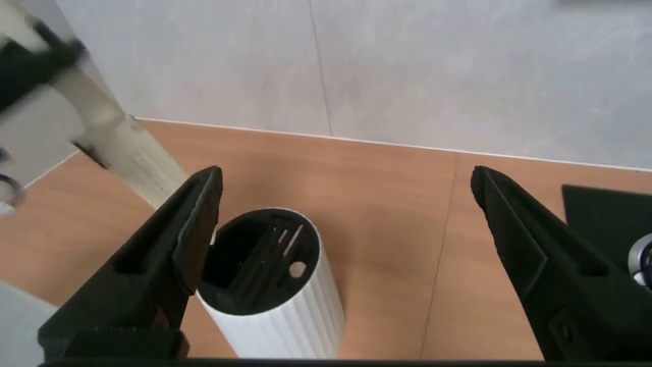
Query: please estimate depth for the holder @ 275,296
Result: Around 34.5 centimetres.
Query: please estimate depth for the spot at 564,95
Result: Around 62.2 centimetres.
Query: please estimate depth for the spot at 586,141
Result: Around 66.4 centimetres.
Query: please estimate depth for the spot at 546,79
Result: Around 61.5 centimetres.
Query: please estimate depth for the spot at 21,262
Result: Around 76.6 centimetres.
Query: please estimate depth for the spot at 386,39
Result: Around 66.9 centimetres.
